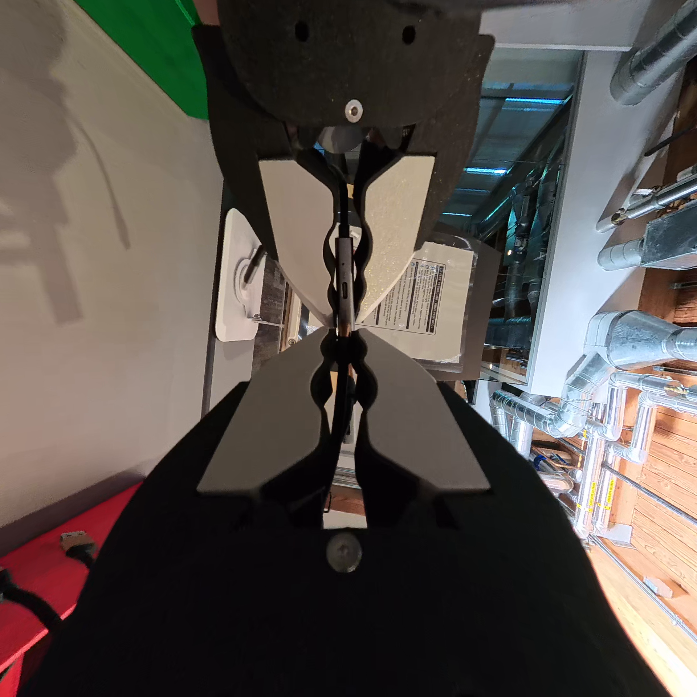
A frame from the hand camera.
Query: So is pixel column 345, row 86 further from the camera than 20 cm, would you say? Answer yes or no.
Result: no
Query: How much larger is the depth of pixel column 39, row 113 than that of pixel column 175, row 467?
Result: about 15.0 cm
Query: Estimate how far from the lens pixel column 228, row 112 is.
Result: about 9.3 cm
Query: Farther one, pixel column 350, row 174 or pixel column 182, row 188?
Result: pixel column 350, row 174
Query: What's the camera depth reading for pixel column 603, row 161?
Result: about 247.4 cm
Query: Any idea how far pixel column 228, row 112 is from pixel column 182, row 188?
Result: about 35.2 cm
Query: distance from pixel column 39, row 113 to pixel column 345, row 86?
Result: about 28.1 cm
